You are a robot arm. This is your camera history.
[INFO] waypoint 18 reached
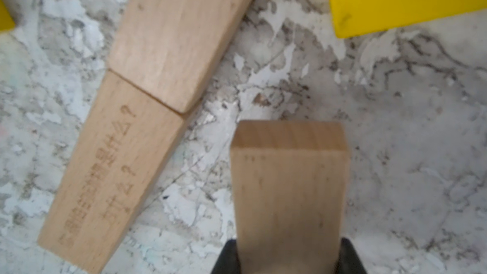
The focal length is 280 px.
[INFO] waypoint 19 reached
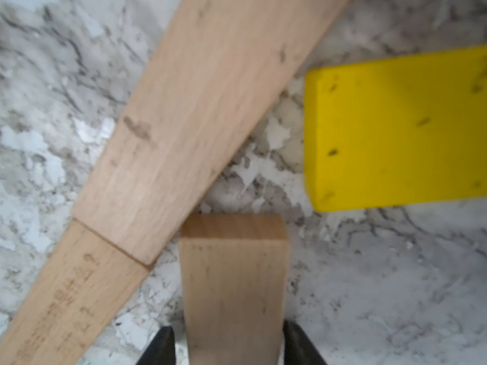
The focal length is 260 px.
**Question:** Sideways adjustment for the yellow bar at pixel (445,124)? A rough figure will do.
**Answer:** right: 2in

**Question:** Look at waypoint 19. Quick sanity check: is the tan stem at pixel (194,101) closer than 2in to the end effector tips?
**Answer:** nope

